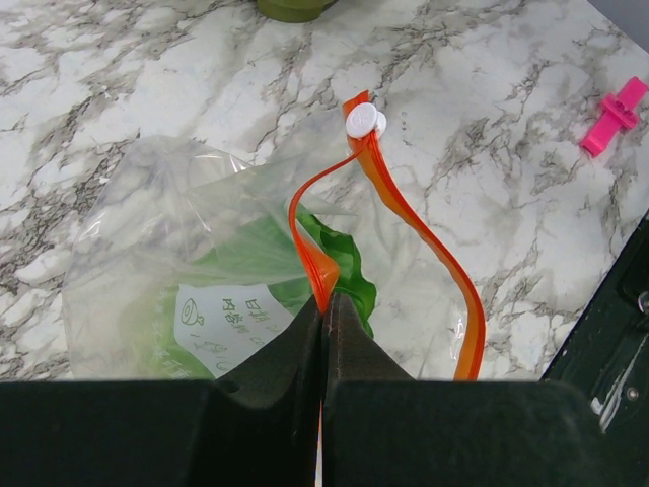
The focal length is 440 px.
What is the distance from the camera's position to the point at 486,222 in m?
0.440

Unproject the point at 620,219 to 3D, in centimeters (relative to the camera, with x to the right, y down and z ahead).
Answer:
(33.4, -2.7, 47.5)

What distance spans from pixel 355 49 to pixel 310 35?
0.167ft

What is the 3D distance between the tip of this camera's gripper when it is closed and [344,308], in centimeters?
2.4

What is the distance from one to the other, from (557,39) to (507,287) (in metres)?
0.365

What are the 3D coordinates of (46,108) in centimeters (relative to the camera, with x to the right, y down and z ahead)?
(-24.3, -11.8, 39.7)

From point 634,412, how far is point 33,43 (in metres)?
0.656

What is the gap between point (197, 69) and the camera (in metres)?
0.440

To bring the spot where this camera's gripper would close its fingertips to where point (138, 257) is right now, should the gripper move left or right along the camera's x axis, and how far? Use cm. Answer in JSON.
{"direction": "left", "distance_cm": 15.3}

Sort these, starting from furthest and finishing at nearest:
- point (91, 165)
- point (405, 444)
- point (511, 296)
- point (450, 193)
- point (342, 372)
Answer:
point (450, 193)
point (511, 296)
point (91, 165)
point (342, 372)
point (405, 444)

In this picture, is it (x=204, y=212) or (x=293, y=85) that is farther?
(x=293, y=85)

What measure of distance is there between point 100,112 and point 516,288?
422mm

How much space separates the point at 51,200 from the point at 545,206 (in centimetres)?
47.1

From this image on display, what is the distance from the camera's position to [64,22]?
0.430 metres

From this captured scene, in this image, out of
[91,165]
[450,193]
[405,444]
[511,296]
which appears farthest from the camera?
[450,193]

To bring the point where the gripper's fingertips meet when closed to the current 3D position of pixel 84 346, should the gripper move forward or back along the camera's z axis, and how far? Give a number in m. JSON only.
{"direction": "forward", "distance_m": 0.187}

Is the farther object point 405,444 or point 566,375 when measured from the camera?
point 566,375

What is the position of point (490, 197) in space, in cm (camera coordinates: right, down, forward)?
(17.5, -4.8, 45.3)

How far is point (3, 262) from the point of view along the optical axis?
1.139 feet

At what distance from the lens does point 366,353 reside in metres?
0.092

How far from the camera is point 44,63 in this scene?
0.412m

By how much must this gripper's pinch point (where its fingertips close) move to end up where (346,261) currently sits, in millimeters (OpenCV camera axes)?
(11, -11, 87)

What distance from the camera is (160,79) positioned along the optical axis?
428 mm

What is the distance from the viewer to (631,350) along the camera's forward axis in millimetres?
417

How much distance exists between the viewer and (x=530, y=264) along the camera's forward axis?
433 mm

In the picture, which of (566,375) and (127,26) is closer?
(566,375)

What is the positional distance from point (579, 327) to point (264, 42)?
434mm
